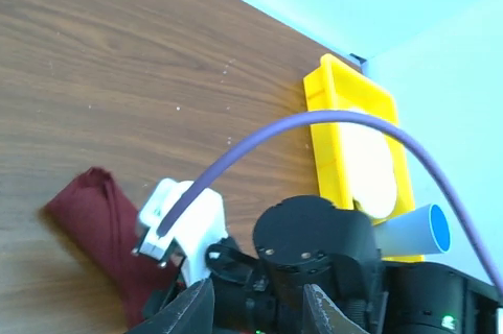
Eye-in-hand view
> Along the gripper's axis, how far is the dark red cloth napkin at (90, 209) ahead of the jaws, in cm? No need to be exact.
17 cm
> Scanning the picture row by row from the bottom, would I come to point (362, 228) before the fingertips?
no
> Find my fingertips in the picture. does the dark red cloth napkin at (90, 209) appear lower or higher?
higher
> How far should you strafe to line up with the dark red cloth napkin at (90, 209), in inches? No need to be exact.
6 in to the left
